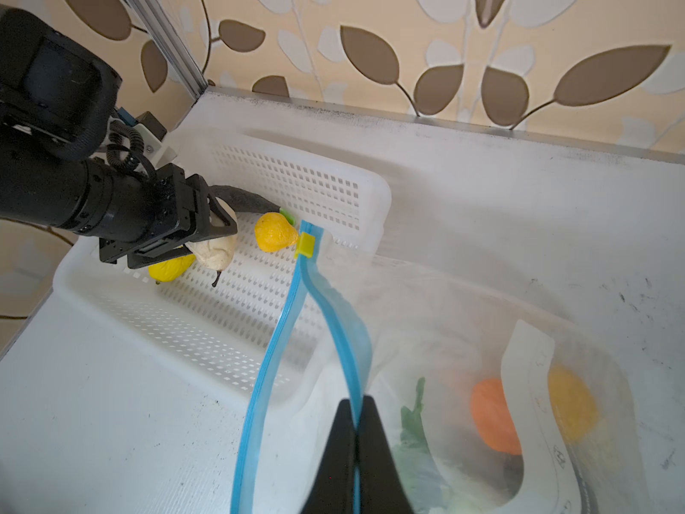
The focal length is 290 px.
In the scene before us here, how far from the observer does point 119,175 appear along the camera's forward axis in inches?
10.00

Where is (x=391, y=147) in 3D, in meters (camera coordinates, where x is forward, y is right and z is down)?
(0.484, 0.086, -0.175)

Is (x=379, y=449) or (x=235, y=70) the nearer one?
(x=379, y=449)

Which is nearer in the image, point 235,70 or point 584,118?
point 584,118

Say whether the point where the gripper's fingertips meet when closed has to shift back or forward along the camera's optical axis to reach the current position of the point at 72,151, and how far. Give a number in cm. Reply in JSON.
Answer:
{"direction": "forward", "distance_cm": 11.1}

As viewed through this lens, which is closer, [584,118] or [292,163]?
[292,163]

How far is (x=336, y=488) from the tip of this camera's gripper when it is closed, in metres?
0.03

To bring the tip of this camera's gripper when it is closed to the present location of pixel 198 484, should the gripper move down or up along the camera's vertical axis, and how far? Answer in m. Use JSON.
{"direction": "down", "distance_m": 0.189}

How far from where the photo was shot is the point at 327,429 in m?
0.33

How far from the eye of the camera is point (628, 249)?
34.7 centimetres

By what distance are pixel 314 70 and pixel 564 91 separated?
1.351 feet

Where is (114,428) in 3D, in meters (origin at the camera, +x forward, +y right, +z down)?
(0.380, -0.284, 0.200)

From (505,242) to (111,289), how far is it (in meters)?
0.51

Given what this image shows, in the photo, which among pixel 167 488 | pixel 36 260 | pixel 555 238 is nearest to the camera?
pixel 167 488

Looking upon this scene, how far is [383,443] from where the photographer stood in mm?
73

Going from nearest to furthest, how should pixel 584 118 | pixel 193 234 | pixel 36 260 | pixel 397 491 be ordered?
1. pixel 397 491
2. pixel 193 234
3. pixel 584 118
4. pixel 36 260

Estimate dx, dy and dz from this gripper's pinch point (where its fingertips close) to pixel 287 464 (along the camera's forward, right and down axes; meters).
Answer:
(0.231, -0.064, 0.166)

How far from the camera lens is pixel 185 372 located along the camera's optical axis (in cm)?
27.9

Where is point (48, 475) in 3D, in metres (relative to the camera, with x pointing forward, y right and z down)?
(0.371, -0.352, 0.245)

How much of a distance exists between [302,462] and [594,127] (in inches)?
23.40

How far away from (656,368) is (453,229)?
0.26m

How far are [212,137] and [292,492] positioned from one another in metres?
0.44

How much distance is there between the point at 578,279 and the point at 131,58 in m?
0.83

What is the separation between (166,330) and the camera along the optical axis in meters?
0.34

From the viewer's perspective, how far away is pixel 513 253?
37.3cm

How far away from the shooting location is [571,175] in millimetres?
403

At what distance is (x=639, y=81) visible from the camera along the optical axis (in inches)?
13.80
